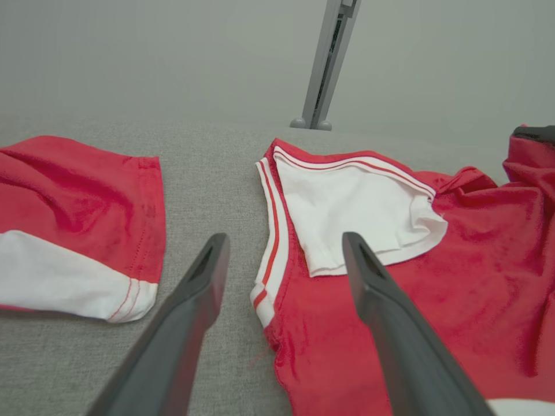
Q: If you measured from the camera, would the garment @ (444,277) or the spot at (316,378) be closer?
A: The spot at (316,378).
Q: If you measured from the camera, would the spot at (458,258) or the spot at (456,345) be closer?
A: The spot at (456,345).
Q: If you measured from the camera, would the spot at (25,330) or the spot at (184,153) be closer?
A: The spot at (25,330).
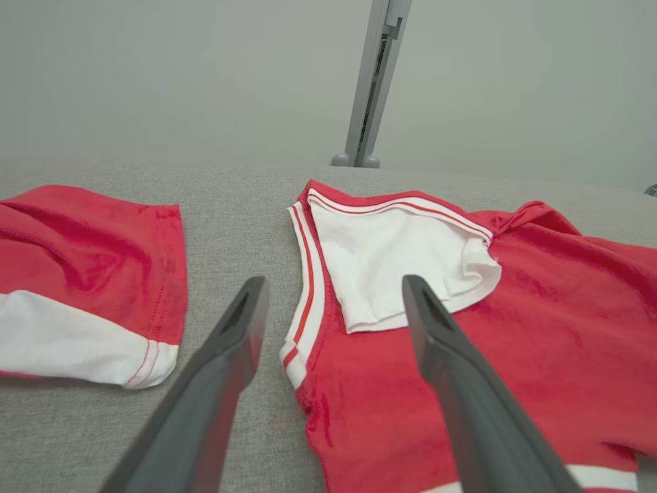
Q: If you measured from the camera, would the spot at (432,90) or the red cloth @ (590,328) be closer?
A: The red cloth @ (590,328).
Q: If you measured from the camera, would the spot at (183,38) or the spot at (186,155) be closer?
A: The spot at (183,38).
Q: If you measured from the camera, would the spot at (326,133) or the spot at (541,166) be closer?
A: The spot at (326,133).
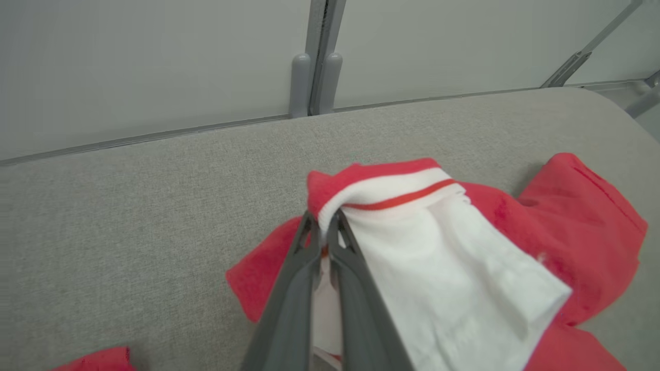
Q: If you measured from the camera, would the spot at (136,351) or the spot at (89,247) be closer?
A: The spot at (136,351).
Q: If you measured from the camera, would the spot at (52,356) or the spot at (255,150) be closer?
A: The spot at (52,356).
